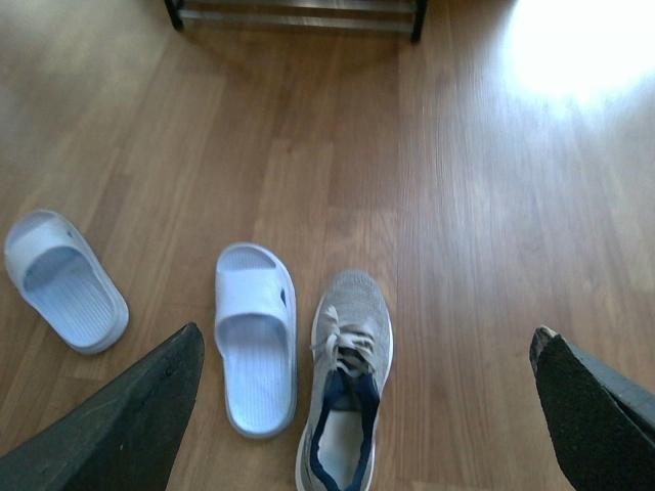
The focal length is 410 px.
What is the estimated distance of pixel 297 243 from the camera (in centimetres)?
57.8

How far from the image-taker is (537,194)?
0.61 m

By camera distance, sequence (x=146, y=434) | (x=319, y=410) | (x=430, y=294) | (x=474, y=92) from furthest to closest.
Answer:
1. (x=474, y=92)
2. (x=430, y=294)
3. (x=319, y=410)
4. (x=146, y=434)

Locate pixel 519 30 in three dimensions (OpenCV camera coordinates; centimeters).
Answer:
(37.5, -43.1, 78.8)

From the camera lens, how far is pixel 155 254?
22.77 inches

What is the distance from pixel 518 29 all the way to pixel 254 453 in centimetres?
87.0

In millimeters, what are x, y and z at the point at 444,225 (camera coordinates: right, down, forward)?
(169, -37, 589)

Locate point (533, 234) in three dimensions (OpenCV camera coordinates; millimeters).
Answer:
(296, -24, 582)

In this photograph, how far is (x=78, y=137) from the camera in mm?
673

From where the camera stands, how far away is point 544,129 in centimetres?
66.9

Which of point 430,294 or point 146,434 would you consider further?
point 430,294

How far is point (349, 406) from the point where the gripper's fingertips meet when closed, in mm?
341

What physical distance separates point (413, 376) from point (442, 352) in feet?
0.16

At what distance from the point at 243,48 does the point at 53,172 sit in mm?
397

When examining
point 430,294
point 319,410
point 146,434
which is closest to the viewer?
point 146,434

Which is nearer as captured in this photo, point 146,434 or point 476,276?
point 146,434

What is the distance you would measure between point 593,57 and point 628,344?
545mm

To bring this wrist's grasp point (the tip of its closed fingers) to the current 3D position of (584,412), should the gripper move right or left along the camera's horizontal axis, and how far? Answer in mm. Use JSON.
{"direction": "right", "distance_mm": 42}

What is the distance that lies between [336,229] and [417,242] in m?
0.12

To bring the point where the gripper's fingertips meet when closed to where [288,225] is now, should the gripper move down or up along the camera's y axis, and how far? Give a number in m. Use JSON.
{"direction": "up", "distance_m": 0.059}

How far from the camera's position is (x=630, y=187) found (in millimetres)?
618

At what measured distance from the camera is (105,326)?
50.6 centimetres

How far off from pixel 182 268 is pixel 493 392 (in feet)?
1.42

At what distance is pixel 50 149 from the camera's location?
0.66 m

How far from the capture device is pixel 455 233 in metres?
0.58

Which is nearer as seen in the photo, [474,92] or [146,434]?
[146,434]

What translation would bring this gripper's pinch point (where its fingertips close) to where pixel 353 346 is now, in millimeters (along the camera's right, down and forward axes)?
(19, 77, 321)
